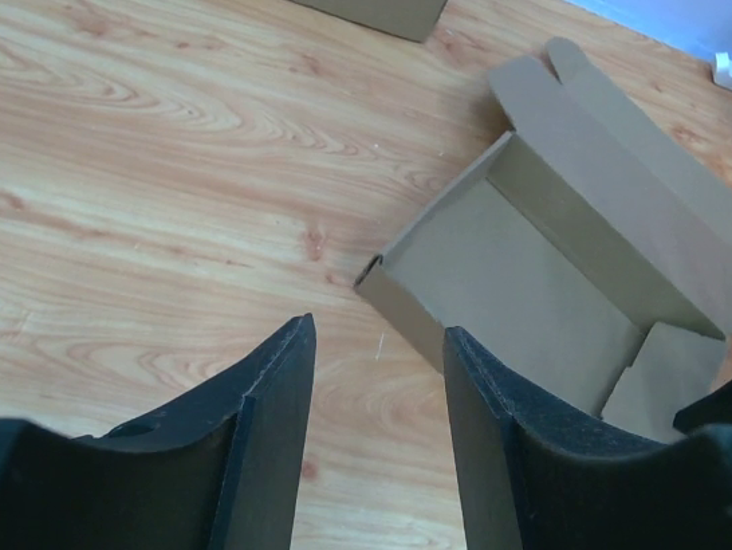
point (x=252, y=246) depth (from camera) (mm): 404
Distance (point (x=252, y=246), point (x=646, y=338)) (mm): 341
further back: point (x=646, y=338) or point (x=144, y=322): point (x=646, y=338)
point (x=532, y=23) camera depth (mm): 606
